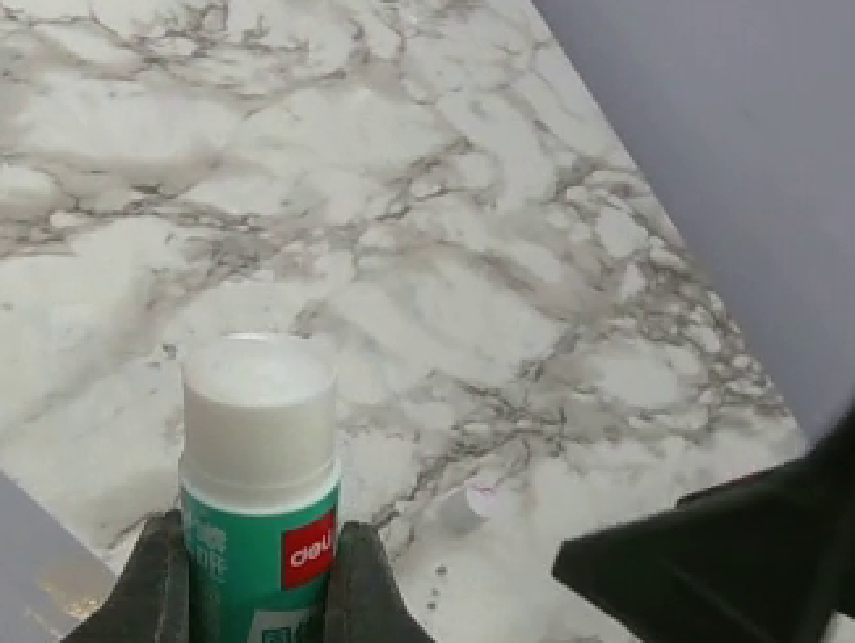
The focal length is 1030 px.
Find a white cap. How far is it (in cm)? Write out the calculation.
Pixel: (255, 389)
Opposite edges: (259, 334), (259, 502)
Size in pixels = 502 - 334 = 168 px
True size: about 1.9 cm
Depth = focal length * true size / size in pixels = 1030 * 1.9 / 168 = 11.6 cm
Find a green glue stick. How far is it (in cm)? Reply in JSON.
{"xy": [255, 471], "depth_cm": 11.6}
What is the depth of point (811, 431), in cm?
74.9
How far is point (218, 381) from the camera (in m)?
0.116
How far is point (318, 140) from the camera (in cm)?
60.2
